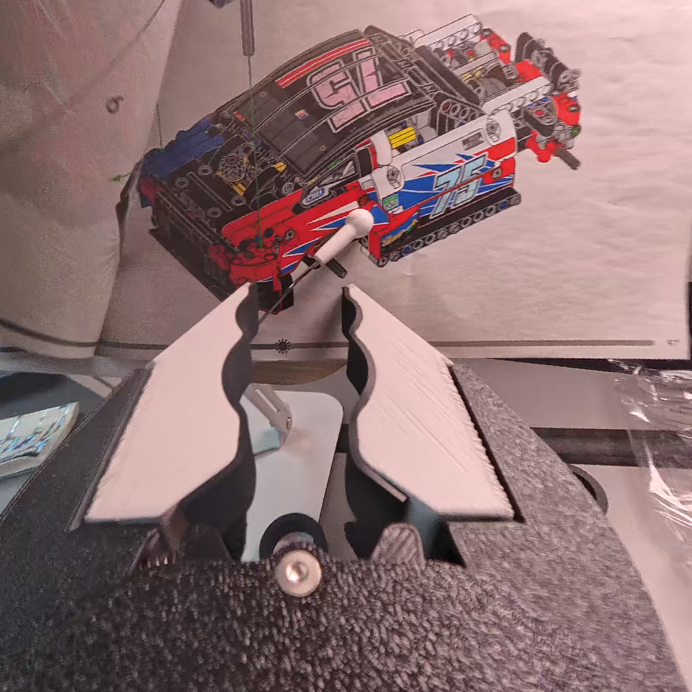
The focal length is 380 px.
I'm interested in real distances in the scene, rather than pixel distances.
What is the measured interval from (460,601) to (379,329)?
68 mm

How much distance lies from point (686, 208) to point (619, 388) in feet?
0.692

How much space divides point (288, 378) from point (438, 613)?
128 mm

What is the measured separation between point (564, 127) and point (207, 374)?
0.151 m

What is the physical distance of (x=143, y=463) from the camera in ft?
0.223

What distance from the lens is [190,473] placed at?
6.7 cm

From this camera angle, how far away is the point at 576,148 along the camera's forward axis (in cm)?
14.7

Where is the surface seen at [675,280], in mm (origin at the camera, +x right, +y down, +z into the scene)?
(120, -25, 158)

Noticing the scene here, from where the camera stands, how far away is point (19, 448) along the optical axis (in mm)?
346

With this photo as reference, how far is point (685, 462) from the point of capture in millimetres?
280

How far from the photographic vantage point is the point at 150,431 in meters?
0.074

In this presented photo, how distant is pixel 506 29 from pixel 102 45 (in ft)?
0.446

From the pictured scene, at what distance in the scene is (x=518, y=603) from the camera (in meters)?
0.054

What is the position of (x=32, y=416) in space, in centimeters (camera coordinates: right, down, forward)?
(-34.4, 7.6, 38.4)

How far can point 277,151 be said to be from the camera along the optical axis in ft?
0.457

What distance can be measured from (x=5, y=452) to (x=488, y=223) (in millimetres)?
461

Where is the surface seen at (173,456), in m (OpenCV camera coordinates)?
(-0.033, 0.021, 0.070)

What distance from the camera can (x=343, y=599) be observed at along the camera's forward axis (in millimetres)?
51
